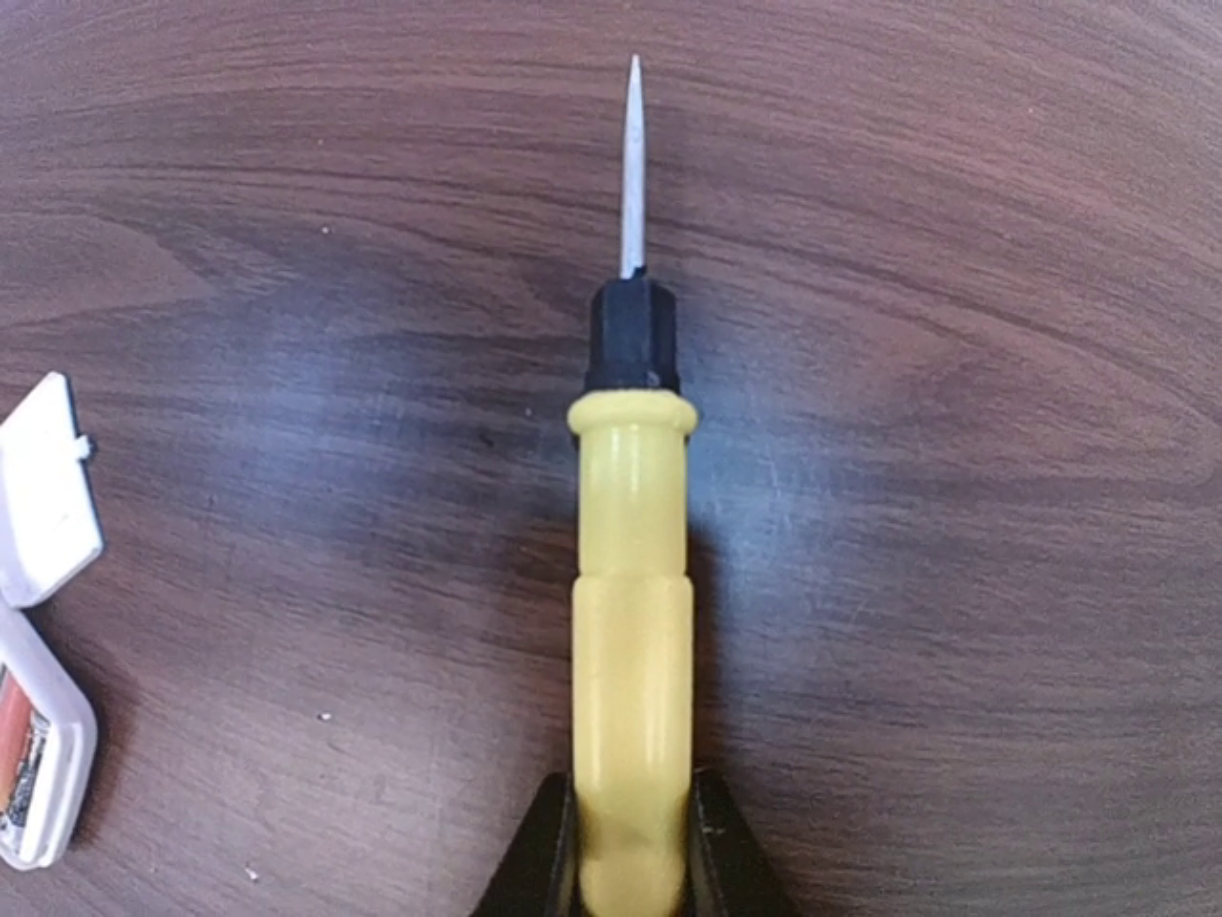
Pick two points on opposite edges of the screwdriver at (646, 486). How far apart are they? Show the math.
Physical size ≈ 1.5 cm
Edges: (579, 486), (684, 486)
Size in the image = 684 − 579 = 105 px
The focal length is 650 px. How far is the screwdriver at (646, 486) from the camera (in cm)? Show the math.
Depth = focal length × physical size / size in the image = 650 × 1.5 / 105 = 9.3 cm
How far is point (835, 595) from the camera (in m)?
0.10
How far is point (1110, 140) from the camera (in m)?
0.11
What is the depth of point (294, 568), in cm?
10.6
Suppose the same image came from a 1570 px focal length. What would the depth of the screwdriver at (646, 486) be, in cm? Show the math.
Depth = focal length × physical size / size in the image = 1570 × 1.5 / 105 = 22.4 cm
